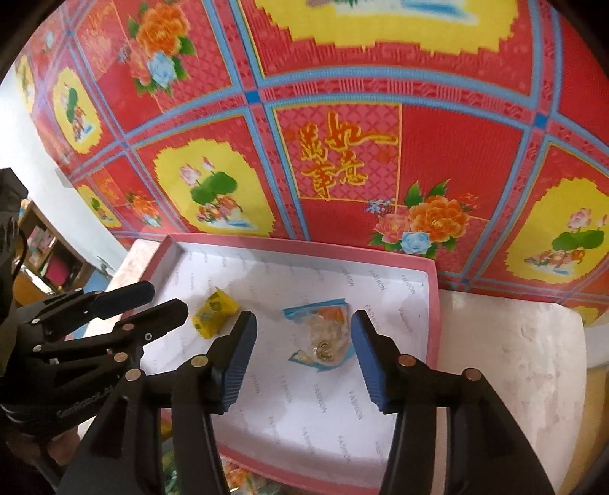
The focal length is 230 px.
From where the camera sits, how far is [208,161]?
0.491 feet

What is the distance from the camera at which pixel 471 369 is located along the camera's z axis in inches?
2.46

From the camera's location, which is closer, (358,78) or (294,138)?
(358,78)

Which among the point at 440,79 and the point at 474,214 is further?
the point at 474,214

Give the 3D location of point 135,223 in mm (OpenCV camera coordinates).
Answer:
(-249, -46, 275)

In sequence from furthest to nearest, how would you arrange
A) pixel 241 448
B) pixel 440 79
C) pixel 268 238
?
pixel 268 238
pixel 241 448
pixel 440 79

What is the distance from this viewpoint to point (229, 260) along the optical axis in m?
0.240

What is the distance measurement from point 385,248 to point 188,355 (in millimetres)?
196

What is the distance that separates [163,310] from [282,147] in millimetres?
122

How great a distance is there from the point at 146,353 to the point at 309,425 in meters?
0.182

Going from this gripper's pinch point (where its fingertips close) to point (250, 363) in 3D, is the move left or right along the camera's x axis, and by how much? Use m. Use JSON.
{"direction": "left", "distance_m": 0.046}

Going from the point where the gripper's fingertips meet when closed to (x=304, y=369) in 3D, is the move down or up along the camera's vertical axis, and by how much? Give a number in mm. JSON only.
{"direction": "down", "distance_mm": 50}

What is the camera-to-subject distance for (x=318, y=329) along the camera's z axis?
170 millimetres

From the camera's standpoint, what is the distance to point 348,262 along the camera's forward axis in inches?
7.63

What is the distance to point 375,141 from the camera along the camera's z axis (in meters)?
0.106

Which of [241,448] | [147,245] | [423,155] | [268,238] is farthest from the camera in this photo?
[147,245]

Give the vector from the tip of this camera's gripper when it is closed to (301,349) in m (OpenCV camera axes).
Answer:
(-0.004, 0.037, 0.043)

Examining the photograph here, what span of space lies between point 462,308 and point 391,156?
144 millimetres

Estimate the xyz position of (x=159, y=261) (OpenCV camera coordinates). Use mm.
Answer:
(-171, 8, 235)

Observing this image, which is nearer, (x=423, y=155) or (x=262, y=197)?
(x=423, y=155)

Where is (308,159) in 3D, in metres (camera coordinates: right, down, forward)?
(0.001, -0.056, 0.128)

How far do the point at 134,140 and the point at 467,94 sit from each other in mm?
234

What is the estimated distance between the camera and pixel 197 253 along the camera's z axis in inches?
10.11

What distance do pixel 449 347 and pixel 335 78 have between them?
7.67 inches

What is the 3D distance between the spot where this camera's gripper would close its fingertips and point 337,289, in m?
0.072

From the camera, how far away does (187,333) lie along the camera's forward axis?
0.197m

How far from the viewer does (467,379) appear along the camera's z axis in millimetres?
59
